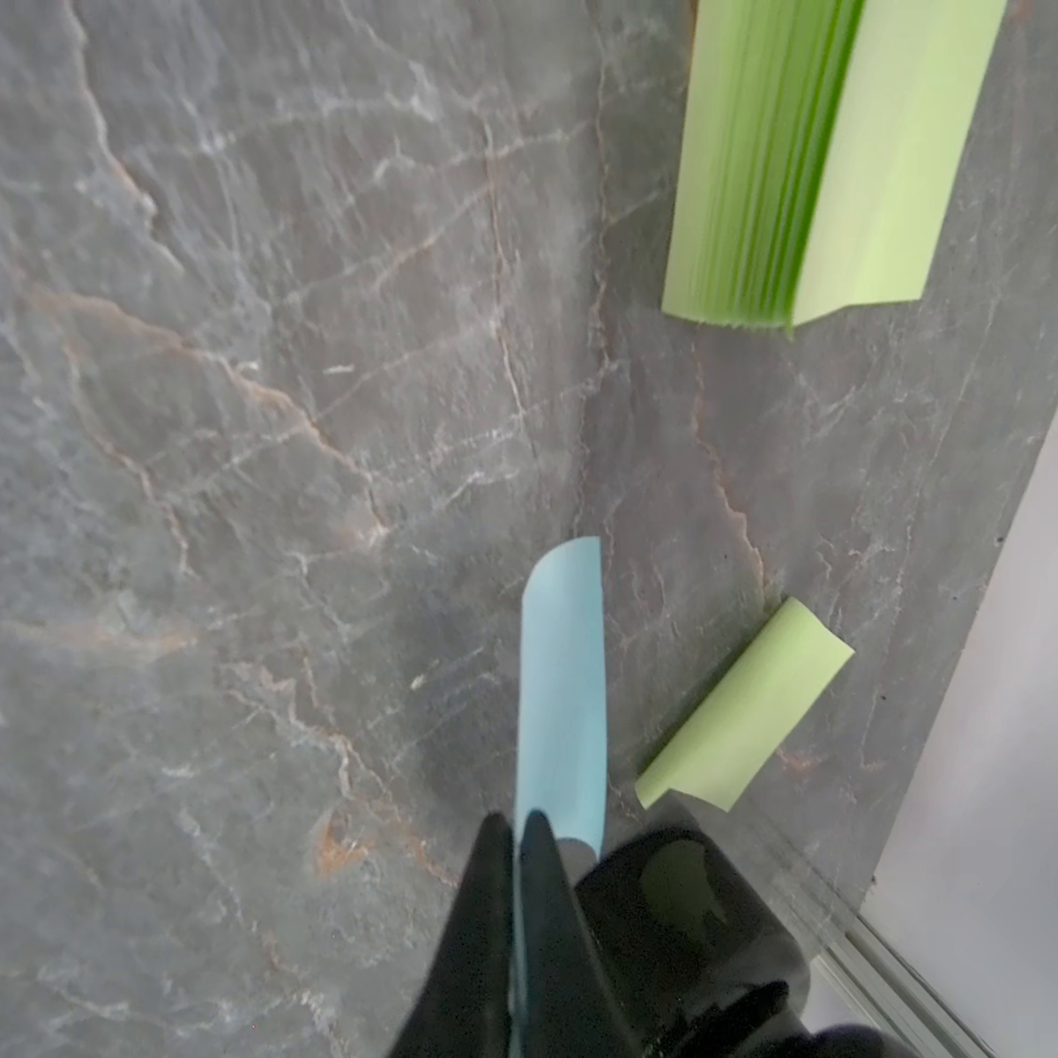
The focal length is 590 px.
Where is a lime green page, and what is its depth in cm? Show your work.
Position in the image: (746, 706)
Edge pixels: (684, 793), (823, 625)
Apparent span = sqrt((823 - 684)^2 + (793 - 625)^2) = 218 px
Physical span: about 7.1 cm
Depth = focal length * physical span / apparent span = 590 * 7.1 / 218 = 19.2 cm
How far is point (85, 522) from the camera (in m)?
0.092
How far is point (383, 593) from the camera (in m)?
0.123
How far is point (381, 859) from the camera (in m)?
0.154
